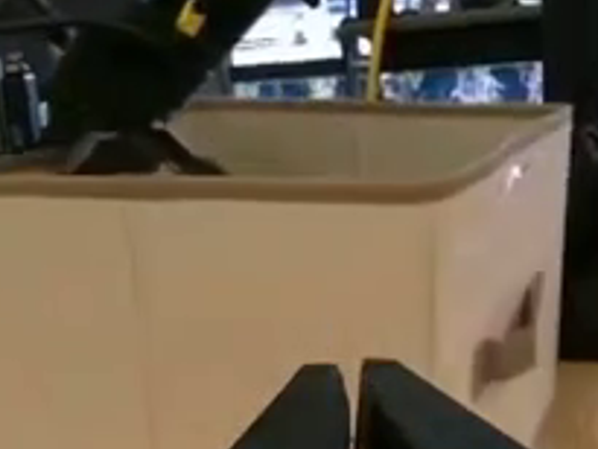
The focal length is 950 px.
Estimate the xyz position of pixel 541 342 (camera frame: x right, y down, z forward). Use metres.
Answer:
(0.144, 0.071, 0.573)

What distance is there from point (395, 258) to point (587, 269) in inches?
16.29

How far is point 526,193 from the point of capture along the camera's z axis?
0.505m

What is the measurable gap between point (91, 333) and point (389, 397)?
380 mm

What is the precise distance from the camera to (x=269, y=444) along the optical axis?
82 millimetres

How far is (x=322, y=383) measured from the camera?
0.098 m

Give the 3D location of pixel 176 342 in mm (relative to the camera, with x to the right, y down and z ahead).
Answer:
(-58, 55, 438)

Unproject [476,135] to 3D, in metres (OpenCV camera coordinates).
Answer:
(0.117, -0.059, 0.637)

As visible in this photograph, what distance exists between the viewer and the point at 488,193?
0.435m

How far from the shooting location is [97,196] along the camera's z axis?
433mm

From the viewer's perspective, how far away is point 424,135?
65.0 centimetres

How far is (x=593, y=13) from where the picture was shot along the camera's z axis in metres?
0.718

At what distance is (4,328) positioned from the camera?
473 millimetres

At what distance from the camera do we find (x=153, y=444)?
0.458m
